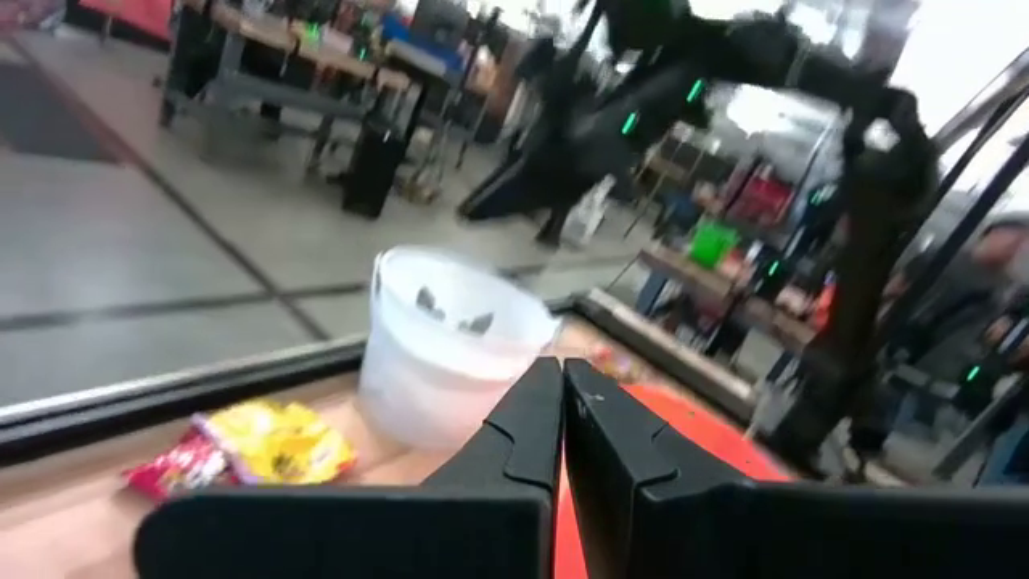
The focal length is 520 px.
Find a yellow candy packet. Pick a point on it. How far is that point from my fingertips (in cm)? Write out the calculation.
Where the fingertips would meet: pixel (566, 385), depth ≈ 11.0 cm
Yellow candy packet: pixel (283, 449), depth ≈ 33.0 cm
Forward = object depth − fingertip depth = 33.0 − 11.0 = 22.0 cm
Right of the fingertips ≈ -15.9 cm
Down from the fingertips ≈ 8.0 cm
Straight-line distance = √(forward² + right² + down²) = √(22.0² + (-15.9)² + 8.0²) = 28.3 cm
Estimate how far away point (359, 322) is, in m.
2.260
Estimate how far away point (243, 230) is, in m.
2.574
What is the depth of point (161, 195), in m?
2.518
